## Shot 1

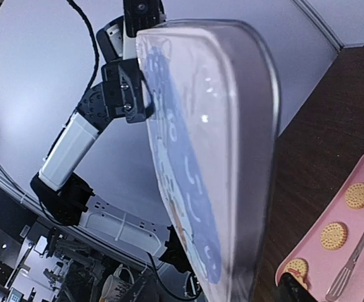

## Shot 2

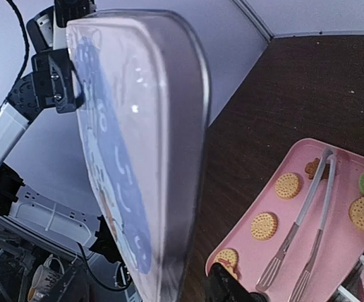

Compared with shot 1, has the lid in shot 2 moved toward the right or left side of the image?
left
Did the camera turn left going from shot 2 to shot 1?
yes
